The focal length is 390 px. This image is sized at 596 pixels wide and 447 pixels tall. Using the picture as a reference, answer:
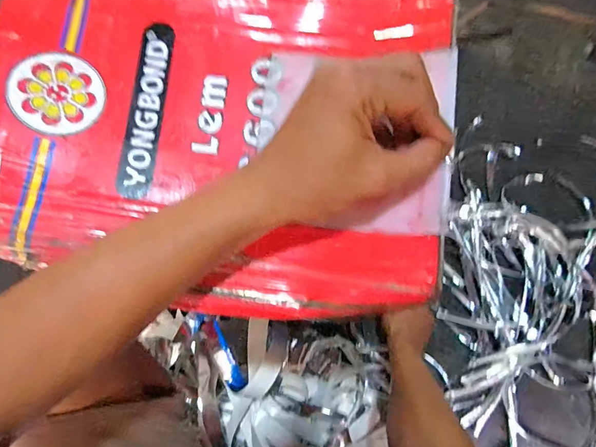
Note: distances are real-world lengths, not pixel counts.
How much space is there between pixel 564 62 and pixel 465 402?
0.750 m

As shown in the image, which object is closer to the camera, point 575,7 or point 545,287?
point 545,287

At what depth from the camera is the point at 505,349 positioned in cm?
66.2

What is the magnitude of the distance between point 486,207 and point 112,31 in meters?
0.649

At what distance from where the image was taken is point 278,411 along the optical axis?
0.562m

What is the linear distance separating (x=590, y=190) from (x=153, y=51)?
0.773m

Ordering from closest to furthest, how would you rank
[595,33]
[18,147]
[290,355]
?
[18,147] < [290,355] < [595,33]

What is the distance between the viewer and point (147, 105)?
0.302 meters

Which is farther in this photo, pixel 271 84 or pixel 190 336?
pixel 190 336

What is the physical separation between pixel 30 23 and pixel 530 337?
772 millimetres

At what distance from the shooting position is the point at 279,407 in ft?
1.847

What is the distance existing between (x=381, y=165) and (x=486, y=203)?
0.577m

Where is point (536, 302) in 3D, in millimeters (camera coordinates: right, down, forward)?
(402, 137, 678)

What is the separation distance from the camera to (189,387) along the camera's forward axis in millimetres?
600

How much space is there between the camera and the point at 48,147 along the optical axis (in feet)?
0.913

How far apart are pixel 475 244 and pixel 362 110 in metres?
0.578

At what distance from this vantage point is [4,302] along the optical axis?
0.689 feet

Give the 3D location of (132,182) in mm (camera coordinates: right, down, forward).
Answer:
(-126, -30, 288)

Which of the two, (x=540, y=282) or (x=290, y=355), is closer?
(x=290, y=355)

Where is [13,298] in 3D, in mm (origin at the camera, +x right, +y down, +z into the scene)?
(-166, 44, 211)

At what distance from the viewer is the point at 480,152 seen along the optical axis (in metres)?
0.794

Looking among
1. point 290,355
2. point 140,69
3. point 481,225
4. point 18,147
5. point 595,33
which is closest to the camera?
point 18,147

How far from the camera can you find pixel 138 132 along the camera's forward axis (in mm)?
298
